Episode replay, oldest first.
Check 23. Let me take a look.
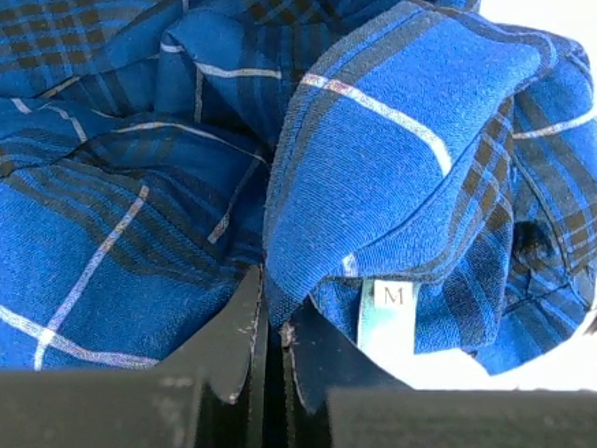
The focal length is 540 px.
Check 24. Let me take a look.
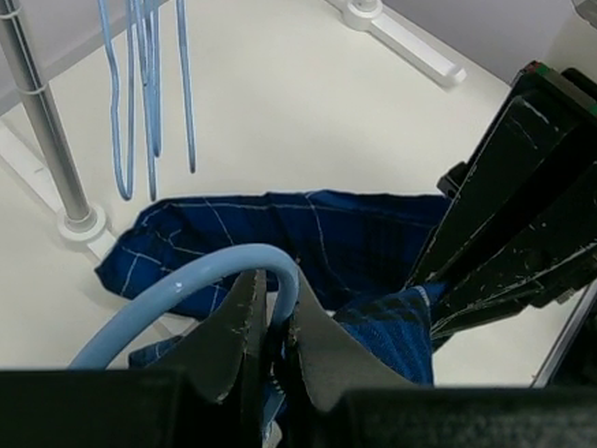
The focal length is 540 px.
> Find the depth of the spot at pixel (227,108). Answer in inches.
28.3 inches
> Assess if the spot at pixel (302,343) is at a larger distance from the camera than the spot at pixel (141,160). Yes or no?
no
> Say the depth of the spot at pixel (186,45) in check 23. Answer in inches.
8.6 inches
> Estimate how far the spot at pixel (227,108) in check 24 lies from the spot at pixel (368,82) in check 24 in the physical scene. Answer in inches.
8.3 inches
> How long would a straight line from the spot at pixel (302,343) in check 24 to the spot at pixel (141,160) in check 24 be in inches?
24.3 inches
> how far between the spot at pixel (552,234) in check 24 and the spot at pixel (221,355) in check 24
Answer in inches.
5.8 inches
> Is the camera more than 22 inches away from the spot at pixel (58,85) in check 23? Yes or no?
no
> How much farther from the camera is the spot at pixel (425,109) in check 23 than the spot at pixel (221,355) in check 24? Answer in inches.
1.2 inches
